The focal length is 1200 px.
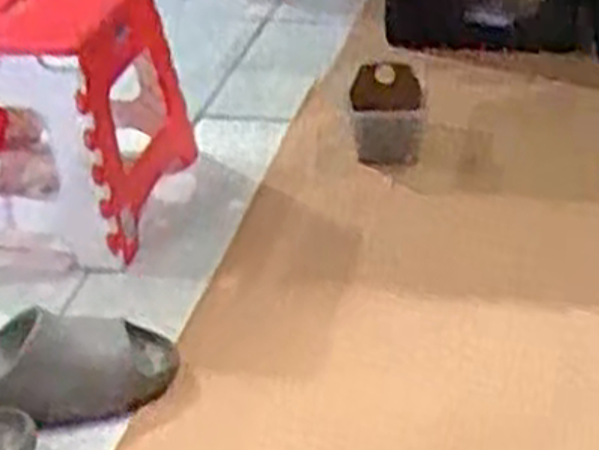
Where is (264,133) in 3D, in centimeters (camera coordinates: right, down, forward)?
(-4.6, -12.0, 158.4)

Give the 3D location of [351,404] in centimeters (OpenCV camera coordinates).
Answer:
(5.6, 19.3, 128.7)

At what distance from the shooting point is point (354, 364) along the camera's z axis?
1.30 meters

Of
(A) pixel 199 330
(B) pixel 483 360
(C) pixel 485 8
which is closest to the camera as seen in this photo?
(B) pixel 483 360

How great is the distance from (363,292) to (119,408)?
1.026ft

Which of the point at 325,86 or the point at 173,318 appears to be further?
the point at 325,86

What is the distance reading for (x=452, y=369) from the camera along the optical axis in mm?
1251

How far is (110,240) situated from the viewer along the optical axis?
1334mm

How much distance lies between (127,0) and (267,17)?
19.58 inches

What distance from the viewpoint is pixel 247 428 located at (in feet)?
4.29

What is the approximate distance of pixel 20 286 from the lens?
1.35m

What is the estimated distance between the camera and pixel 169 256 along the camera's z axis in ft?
4.52

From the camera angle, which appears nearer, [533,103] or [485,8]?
[533,103]

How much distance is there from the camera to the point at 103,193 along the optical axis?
1.31 meters

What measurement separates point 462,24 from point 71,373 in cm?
93.5

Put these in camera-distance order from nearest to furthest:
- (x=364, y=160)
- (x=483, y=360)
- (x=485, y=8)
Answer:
(x=483, y=360) < (x=364, y=160) < (x=485, y=8)

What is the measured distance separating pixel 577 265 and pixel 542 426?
224mm

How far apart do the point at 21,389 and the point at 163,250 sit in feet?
0.94

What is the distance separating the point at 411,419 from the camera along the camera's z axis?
1258 mm

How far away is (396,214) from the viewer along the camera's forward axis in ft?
4.89

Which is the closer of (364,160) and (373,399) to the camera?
(373,399)

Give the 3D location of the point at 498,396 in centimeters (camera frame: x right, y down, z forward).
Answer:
(20.4, 17.6, 121.7)

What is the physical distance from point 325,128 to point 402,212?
191 mm
